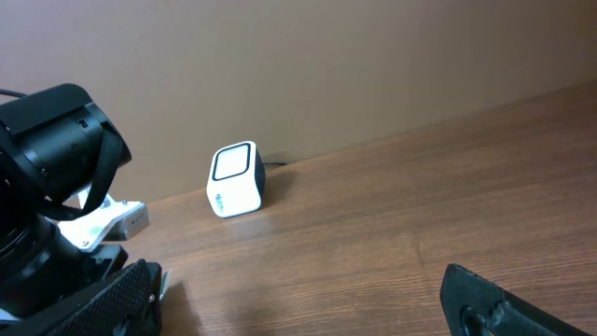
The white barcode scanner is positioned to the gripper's left.
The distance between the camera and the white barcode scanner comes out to 0.518 m.
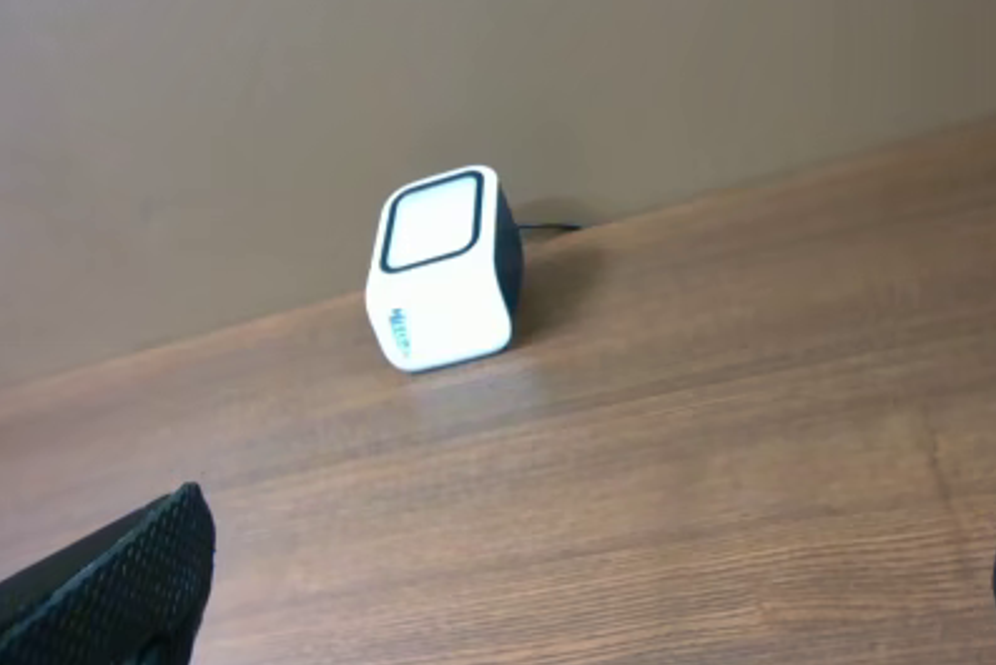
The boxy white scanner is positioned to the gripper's left.
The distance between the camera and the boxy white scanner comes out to 0.518 m.
